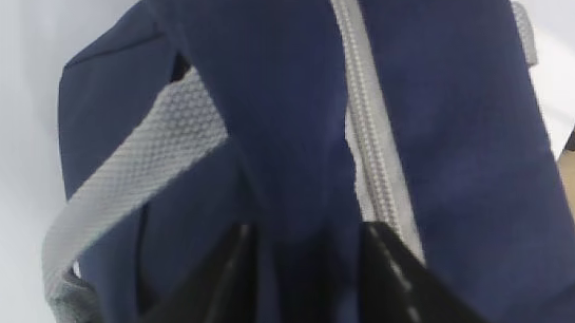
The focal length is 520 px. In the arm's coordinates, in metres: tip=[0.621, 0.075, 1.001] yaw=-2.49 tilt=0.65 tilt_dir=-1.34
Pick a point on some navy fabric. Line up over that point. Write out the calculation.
Navy fabric: at (306, 241)
Going straight down, the gripper lands at: (311, 276)
Error right in the image: about -0.004 m
Error up in the image: about 0.008 m
Image right, in the arm's axes = (cos(yaw), sin(yaw)) = (cos(-2.49), sin(-2.49)) = (-0.795, -0.606)
Image up, in the arm's axes = (-sin(yaw), cos(yaw)) = (0.606, -0.795)
Move = error right * image right + error up * image up = -0.004 * (-0.795, -0.606) + 0.008 * (0.606, -0.795) = (0.008, -0.004) m
Goal = tip + move = (0.621, 0.075) + (0.008, -0.004) = (0.629, 0.071) m
Length of the move = sqrt(0.008^2 + (-0.004)^2) = 0.009 m
Lined up before the move (within 0.02 m)? 0.009 < 0.02, so yes
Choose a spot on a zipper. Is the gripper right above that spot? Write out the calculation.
Zipper: at (367, 119)
Going straight down, the gripper lands at: (311, 276)
Error right in the image: about 0.012 m
Error up in the image: about 0.037 m
Image right, in the arm's axes = (cos(yaw), sin(yaw)) = (cos(-2.49), sin(-2.49)) = (-0.795, -0.606)
Image up, in the arm's axes = (-sin(yaw), cos(yaw)) = (0.606, -0.795)
Move = error right * image right + error up * image up = 0.012 * (-0.795, -0.606) + 0.037 * (0.606, -0.795) = (0.013, -0.037) m
Goal = tip + move = (0.621, 0.075) + (0.013, -0.037) = (0.634, 0.038) m
Length of the move = sqrt(0.013^2 + (-0.037)^2) = 0.039 m
Lined up (within 0.02 m)? 0.039 >= 0.02, so no
